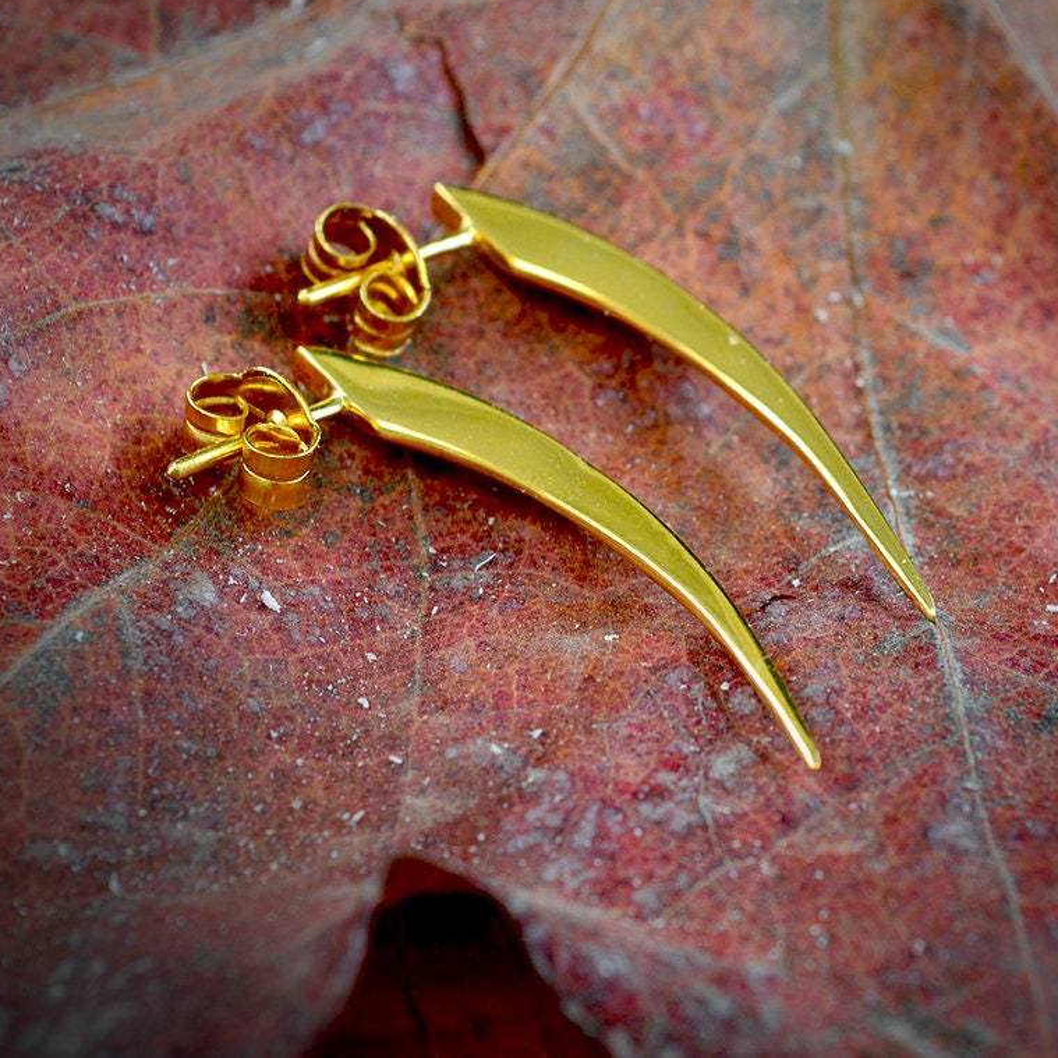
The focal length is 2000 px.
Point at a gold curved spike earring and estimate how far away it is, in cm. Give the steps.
Location: (469, 442)
Endpoints: (207, 375), (820, 754)
Span in the image = √((820 - 207)² + (754 - 375)²) = 721 px
Physical span ≈ 3.7 cm
Depth = focal length × physical span / span in the image = 2000 × 3.7 / 721 = 10.3 cm
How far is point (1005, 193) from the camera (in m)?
0.120
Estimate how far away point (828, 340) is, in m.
0.114
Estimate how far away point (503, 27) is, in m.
0.117
